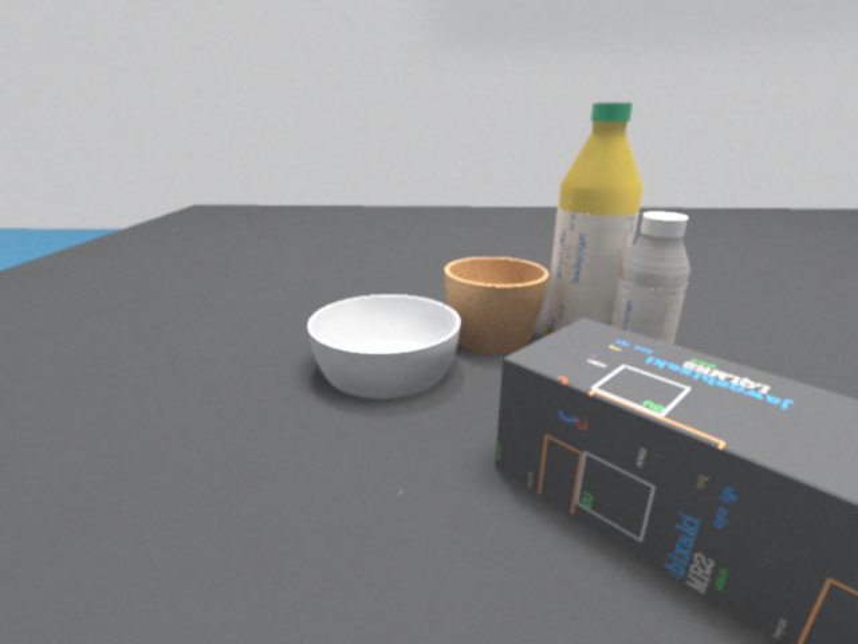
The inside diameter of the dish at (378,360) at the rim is 12 centimetres.
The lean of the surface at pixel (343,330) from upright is 16°.
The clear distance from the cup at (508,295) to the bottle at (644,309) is 6 centimetres.
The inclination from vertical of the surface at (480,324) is 11°.
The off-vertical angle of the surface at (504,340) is 15°.
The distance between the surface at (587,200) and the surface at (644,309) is 10 centimetres.
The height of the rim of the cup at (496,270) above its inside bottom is 6 centimetres.
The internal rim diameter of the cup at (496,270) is 9 centimetres.
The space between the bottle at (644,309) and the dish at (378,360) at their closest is 13 centimetres.
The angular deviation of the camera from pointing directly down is 67°.
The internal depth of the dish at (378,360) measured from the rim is 4 centimetres.
